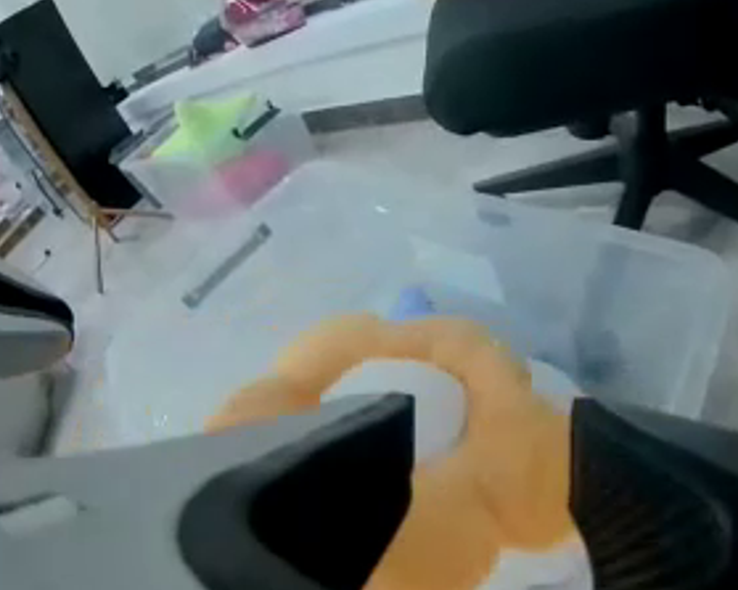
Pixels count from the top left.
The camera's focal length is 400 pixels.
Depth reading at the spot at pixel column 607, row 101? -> 24.1 centimetres
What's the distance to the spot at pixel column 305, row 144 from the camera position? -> 127.7 centimetres
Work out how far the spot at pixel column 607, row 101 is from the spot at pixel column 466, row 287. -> 31.9 centimetres
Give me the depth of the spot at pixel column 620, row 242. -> 30.3 centimetres
